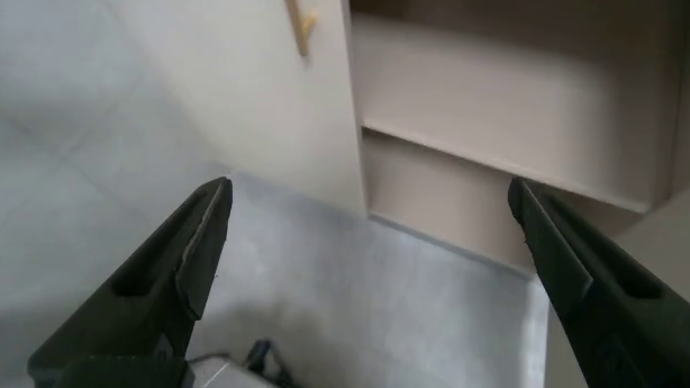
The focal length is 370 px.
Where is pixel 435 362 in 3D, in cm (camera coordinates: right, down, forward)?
(18.1, 34.0, 73.3)

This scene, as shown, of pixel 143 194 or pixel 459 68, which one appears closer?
pixel 459 68

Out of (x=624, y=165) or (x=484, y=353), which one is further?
(x=484, y=353)

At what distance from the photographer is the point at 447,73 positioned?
55.9 centimetres

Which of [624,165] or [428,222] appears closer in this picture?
[624,165]

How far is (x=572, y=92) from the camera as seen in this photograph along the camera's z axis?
0.53m

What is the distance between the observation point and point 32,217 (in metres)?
0.60

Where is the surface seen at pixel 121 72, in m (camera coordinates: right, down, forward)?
(-0.379, -0.206, 0.618)

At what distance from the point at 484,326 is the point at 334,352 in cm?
31.8

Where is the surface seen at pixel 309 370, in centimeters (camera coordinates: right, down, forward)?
(-7.4, 36.4, 75.0)

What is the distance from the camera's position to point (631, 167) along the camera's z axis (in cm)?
46.3

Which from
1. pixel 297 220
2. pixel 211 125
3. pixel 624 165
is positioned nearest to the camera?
pixel 624 165

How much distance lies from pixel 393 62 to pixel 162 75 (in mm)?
370

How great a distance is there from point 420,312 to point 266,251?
0.38m

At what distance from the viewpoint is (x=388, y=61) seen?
0.58 meters

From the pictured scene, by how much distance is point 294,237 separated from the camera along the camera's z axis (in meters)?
0.89

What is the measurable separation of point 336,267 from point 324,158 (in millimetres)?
366

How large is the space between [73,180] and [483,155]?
67.2 centimetres

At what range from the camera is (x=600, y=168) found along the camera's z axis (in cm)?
46.7

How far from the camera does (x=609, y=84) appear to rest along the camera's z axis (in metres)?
0.53

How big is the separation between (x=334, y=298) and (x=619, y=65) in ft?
2.18

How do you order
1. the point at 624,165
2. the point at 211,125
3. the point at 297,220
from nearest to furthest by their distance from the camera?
the point at 624,165
the point at 211,125
the point at 297,220

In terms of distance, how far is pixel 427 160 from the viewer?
82.8 cm
